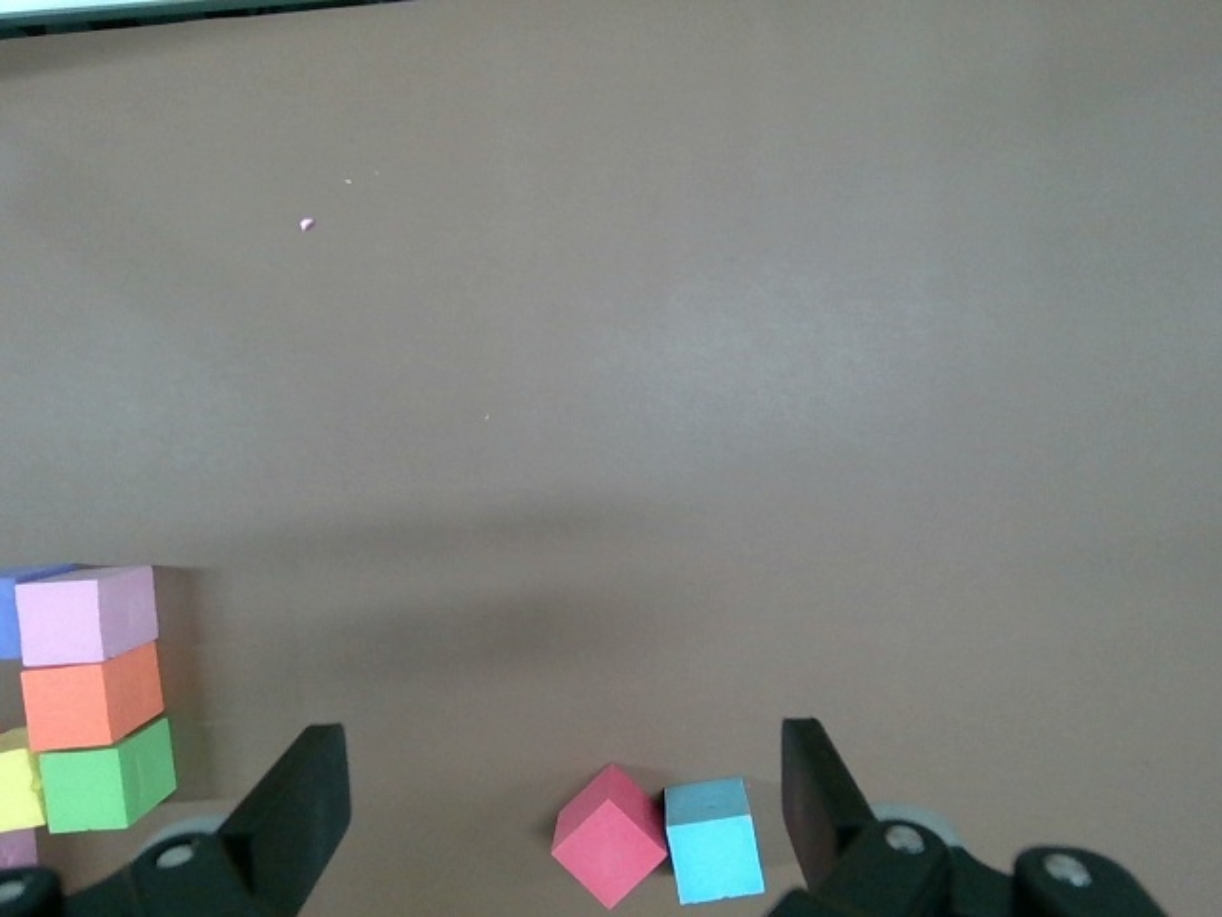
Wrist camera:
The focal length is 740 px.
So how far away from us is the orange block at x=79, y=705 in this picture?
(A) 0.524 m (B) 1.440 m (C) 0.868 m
A
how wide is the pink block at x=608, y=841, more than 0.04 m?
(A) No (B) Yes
B
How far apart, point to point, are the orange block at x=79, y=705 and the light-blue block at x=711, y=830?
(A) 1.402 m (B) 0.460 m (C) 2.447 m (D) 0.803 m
B
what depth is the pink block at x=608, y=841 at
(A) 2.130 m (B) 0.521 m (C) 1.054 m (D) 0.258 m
B
